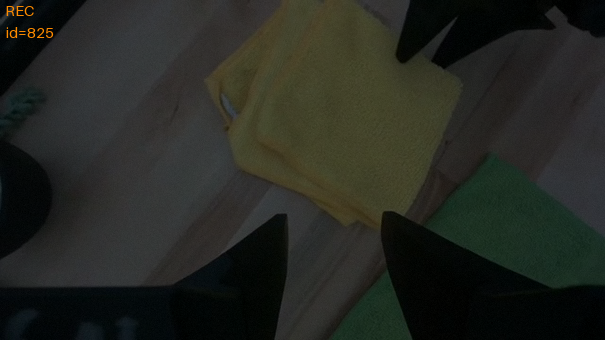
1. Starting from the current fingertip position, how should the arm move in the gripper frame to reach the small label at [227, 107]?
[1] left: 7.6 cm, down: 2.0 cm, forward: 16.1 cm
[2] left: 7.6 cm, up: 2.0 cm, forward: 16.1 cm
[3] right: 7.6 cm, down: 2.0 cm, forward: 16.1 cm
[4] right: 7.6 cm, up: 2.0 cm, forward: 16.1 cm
[2]
